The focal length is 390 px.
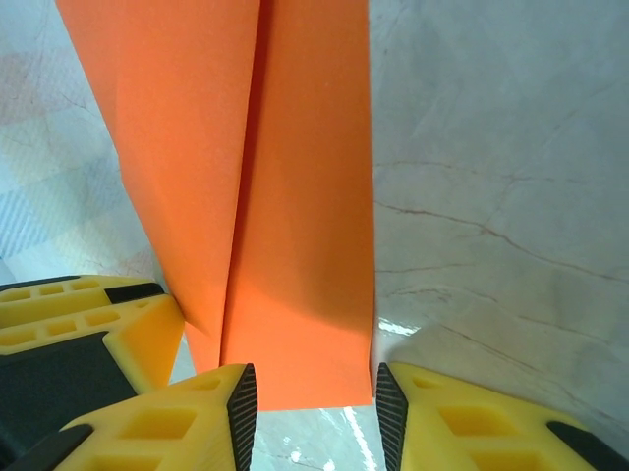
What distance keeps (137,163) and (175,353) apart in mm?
71

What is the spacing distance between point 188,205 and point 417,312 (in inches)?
2.81

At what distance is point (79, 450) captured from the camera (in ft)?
0.183

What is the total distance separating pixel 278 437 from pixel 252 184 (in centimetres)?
12.4

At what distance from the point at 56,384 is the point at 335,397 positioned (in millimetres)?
80

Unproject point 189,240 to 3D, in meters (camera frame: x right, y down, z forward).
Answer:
(-0.039, 0.001, 0.123)

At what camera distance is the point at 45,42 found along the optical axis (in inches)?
4.84

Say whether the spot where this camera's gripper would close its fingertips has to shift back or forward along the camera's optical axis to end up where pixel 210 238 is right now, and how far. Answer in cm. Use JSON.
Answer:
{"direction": "forward", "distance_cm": 2.2}

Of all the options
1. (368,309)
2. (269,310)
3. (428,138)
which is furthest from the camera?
(269,310)

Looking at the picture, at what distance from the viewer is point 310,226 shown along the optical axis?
8.5 cm

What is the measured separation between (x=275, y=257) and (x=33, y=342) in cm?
7.7

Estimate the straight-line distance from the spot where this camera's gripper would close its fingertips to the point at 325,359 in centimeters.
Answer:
1.7

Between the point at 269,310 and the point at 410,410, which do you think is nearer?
the point at 410,410

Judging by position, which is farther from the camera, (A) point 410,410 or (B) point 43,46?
(B) point 43,46

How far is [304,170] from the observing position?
0.078 meters

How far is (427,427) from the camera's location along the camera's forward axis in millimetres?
60

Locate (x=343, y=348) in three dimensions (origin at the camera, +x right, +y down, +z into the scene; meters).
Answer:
(0.009, 0.029, 0.101)

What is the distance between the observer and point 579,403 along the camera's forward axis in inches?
2.52

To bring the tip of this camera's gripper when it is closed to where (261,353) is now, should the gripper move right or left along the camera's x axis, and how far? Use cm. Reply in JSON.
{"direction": "left", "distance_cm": 1.8}

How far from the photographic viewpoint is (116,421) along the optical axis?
6.3 cm

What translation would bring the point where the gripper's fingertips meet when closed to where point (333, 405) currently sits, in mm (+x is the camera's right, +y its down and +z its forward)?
(6, 17, 26)

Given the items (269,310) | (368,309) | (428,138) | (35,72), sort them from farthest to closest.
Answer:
(35,72)
(269,310)
(368,309)
(428,138)

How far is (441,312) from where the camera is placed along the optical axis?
0.073 m

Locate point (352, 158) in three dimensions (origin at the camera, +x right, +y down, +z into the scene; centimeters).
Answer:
(0.8, -1.4, 6.9)

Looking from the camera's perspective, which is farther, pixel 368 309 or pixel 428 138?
pixel 368 309

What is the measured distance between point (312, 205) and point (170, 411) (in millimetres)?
47

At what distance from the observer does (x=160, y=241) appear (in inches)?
5.40
